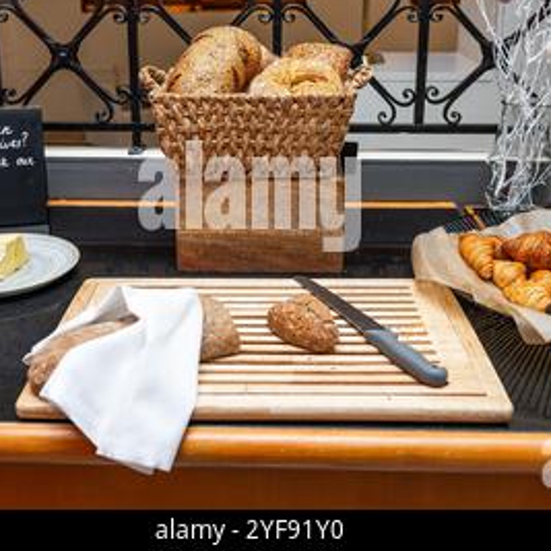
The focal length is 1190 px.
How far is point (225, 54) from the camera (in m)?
2.07
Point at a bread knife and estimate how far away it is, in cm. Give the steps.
Location: (380, 337)
Endpoints: (296, 277), (444, 384)
Apparent size = sqrt((444 - 296)^2 + (384 - 277)^2) = 183 px
True size: about 26.2 cm
Depth = focal length * true size / apparent size = 1190 * 26.2 / 183 = 170.4 cm
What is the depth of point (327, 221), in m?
2.02
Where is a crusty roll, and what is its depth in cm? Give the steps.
Location: (217, 62)
Endpoints: (166, 85), (261, 44)
Apparent size = sqrt((261 - 166)^2 + (85 - 44)^2) = 103 px
True size: about 17.9 cm
Depth = focal length * true size / apparent size = 1190 * 17.9 / 103 = 206.8 cm
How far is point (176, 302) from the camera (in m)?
1.71
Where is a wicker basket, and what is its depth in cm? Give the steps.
Location: (252, 122)
Endpoints: (157, 120), (347, 122)
Apparent size = sqrt((347 - 157)^2 + (122 - 120)^2) = 190 px
True size: about 31.4 cm
Depth = focal length * true size / apparent size = 1190 * 31.4 / 190 = 196.7 cm
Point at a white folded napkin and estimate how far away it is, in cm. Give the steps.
Location: (133, 376)
Endpoints: (112, 459), (153, 289)
Apparent size = sqrt((153 - 112)^2 + (459 - 289)^2) = 175 px
True size: about 23.4 cm
Depth = focal length * true size / apparent size = 1190 * 23.4 / 175 = 159.1 cm
